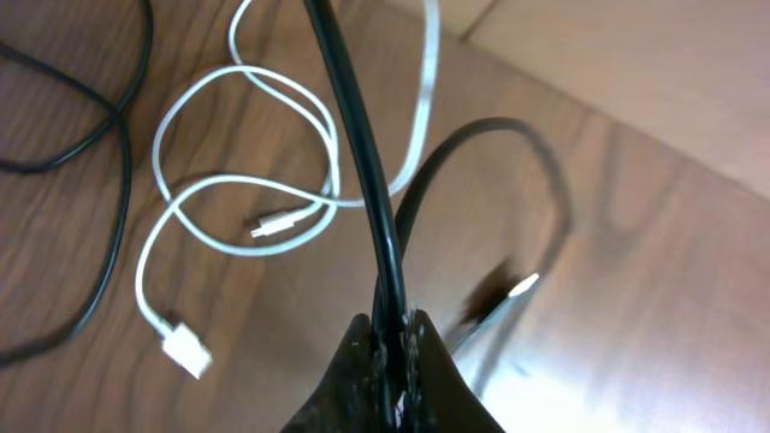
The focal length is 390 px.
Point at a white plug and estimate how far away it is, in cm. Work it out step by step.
Position in the image: (185, 350)
Endpoints: (169, 333), (205, 368)
Size in pixels = sqrt((205 - 169)^2 + (368 - 333)^2) = 50 px
Physical size: about 2.7 cm
Depth = focal length * physical size / size in pixels = 390 * 2.7 / 50 = 21.1 cm
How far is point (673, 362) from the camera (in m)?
0.27
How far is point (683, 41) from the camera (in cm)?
19.1
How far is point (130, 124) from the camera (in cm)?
21.5
